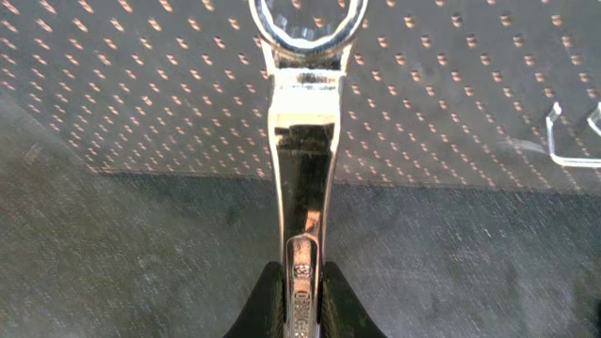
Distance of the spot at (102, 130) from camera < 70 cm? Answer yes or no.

yes

